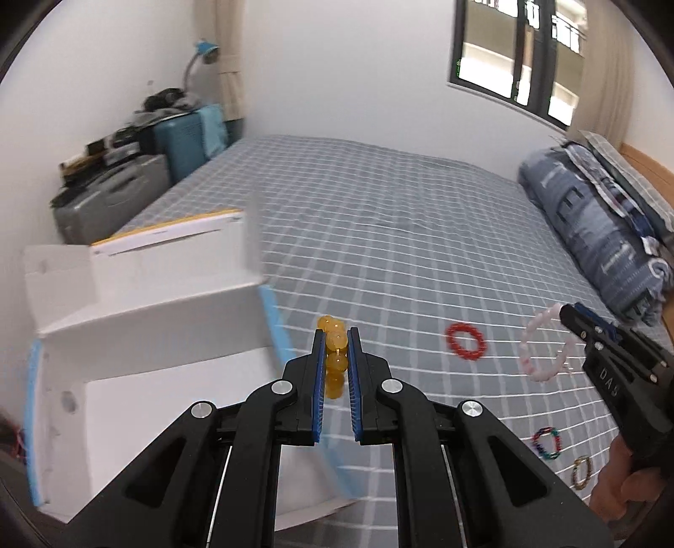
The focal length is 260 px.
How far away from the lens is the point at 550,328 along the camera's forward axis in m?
0.400

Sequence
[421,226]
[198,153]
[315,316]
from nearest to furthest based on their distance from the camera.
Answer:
[315,316] < [421,226] < [198,153]

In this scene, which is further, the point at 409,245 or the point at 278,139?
the point at 278,139

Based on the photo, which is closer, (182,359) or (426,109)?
(182,359)

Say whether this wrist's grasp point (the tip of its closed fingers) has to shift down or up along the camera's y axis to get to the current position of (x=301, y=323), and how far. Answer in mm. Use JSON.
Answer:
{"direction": "down", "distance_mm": 35}

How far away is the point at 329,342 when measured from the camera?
11.6 cm

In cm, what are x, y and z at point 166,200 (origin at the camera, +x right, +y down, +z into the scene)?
(-54.3, -24.9, 68.1)

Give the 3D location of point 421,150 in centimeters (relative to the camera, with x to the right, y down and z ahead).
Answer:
(40.1, -58.6, 105.3)

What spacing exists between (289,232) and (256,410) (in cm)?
54.9

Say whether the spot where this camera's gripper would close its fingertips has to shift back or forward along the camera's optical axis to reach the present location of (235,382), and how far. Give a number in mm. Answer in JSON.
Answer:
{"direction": "forward", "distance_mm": 165}

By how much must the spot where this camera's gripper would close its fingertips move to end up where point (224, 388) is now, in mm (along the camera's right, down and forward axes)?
(-140, 106, 155)

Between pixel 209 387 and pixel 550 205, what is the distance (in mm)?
1228

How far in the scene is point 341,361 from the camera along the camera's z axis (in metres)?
0.113

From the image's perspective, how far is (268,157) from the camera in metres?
0.937

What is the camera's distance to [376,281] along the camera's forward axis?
47.9cm

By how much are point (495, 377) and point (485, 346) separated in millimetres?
62

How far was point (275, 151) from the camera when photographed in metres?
0.979

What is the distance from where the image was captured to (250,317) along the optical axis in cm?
29.3

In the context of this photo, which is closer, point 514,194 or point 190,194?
point 190,194

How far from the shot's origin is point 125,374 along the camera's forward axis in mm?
260

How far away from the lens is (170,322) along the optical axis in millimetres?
246

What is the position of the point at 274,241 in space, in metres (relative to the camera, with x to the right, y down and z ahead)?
(-0.133, -0.078, 0.554)

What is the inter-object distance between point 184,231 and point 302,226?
0.282 metres

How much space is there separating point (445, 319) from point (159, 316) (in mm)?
423

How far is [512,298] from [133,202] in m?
1.104

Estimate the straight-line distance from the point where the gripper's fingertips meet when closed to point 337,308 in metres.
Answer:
0.284

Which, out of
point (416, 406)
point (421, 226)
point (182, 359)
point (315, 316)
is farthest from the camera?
point (421, 226)
